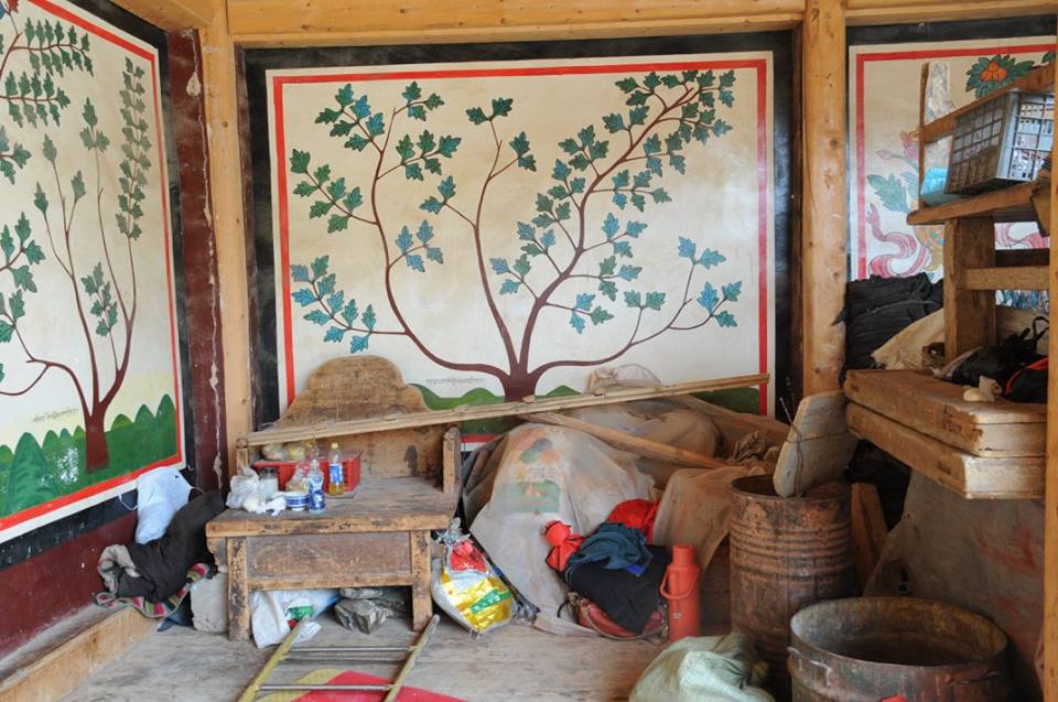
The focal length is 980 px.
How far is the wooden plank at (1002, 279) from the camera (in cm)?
289.8
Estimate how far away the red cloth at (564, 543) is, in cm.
442.2
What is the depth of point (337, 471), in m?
4.746
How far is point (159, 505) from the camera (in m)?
4.605
